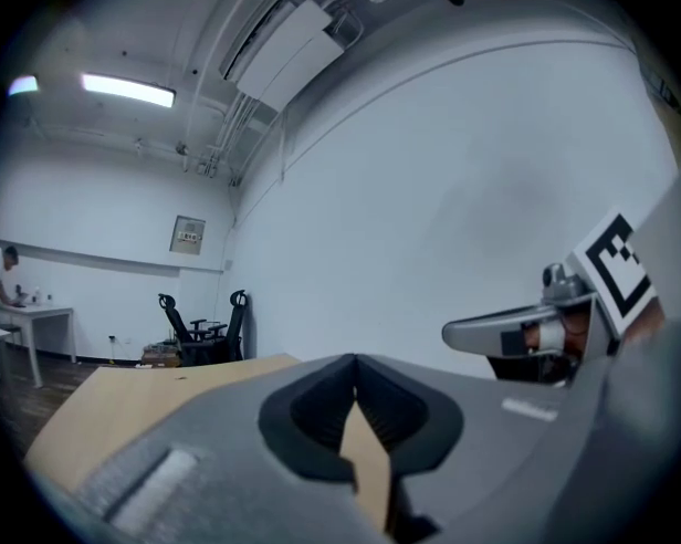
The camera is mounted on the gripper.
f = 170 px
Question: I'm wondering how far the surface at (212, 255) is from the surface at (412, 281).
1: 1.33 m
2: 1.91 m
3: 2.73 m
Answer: 3

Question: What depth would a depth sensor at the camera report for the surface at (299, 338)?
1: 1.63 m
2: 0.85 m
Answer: 2

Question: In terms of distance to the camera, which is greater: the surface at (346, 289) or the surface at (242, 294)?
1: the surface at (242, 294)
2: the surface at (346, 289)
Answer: 1

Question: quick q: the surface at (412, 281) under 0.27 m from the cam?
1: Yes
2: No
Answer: 2

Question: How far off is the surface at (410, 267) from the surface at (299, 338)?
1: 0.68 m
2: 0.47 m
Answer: 1

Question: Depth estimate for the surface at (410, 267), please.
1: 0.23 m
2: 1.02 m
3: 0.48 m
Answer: 3

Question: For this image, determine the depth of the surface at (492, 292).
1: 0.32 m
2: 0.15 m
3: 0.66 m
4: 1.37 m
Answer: 1

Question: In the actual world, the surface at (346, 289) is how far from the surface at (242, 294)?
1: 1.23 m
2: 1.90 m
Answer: 1

